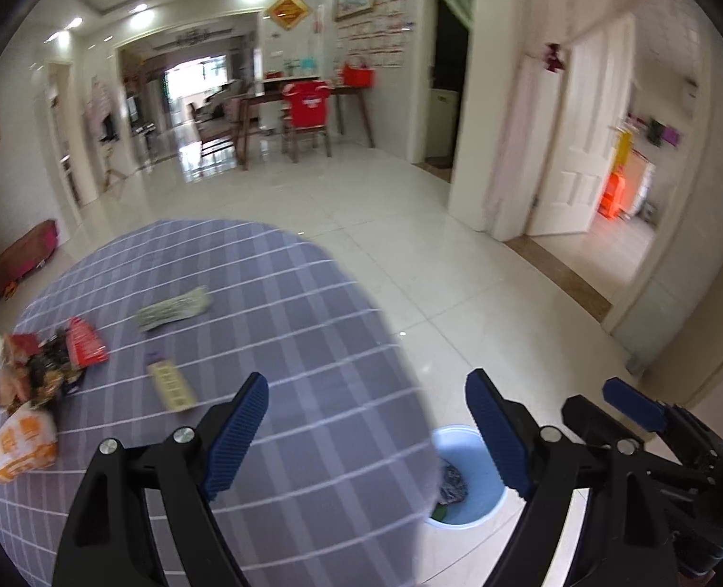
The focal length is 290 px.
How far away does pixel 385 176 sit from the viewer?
2244 millimetres

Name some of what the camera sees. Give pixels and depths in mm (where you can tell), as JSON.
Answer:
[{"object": "orange-and-white bag", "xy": [23, 443]}, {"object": "bin", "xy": [468, 479], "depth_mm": 630}, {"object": "small cream strip packet", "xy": [171, 386], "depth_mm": 164}, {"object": "greenish flat wrapper", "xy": [175, 308], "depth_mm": 218}, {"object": "desk", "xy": [249, 274], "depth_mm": 252}]

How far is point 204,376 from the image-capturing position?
17.3 cm

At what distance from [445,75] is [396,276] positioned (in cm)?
208.9

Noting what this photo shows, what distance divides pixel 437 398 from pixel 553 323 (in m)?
0.70

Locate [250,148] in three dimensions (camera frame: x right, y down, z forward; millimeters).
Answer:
(-1327, -1722, 3000)

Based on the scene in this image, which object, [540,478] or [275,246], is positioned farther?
[275,246]

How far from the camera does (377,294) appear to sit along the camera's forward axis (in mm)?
1243

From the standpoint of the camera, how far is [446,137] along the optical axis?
8.313ft

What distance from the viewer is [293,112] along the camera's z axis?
216.4 cm

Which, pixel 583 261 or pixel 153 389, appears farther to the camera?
pixel 583 261

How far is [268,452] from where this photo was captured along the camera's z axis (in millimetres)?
133

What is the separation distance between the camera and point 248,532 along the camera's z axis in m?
0.10

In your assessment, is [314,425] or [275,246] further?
[275,246]

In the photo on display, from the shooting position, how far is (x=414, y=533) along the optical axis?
0.10 m

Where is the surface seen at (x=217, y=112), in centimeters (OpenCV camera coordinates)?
(-289.3, -363.0, 450.9)

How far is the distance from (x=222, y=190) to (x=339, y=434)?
243.0 centimetres

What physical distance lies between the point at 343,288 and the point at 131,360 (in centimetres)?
18.9
